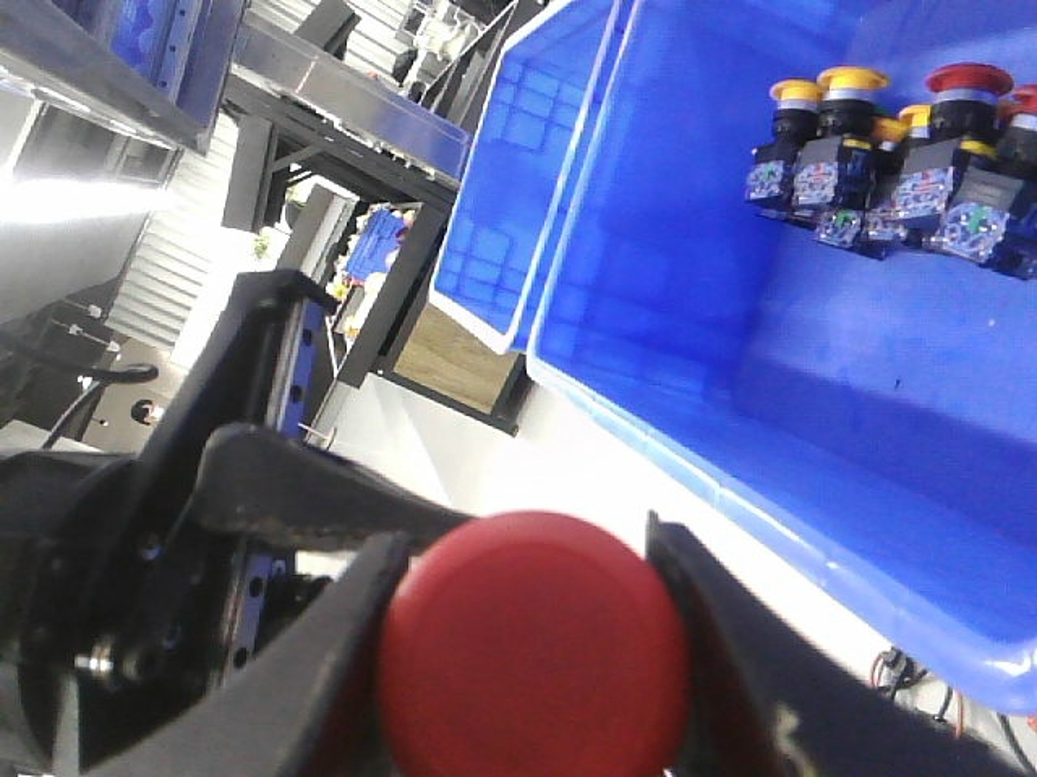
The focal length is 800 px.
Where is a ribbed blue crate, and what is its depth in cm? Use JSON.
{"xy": [840, 397], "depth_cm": 49.2}
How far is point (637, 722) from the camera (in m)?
0.09
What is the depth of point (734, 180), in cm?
56.9
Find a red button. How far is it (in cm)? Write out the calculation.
Position in the image: (535, 651)
Edge pixels: (381, 645), (687, 645)
Size in the image = 687 - 381 = 306 px
Physical size ≈ 3.6 cm
Depth = focal length × physical size / size in the image = 800 × 3.6 / 306 = 9.4 cm
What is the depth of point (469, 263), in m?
1.01
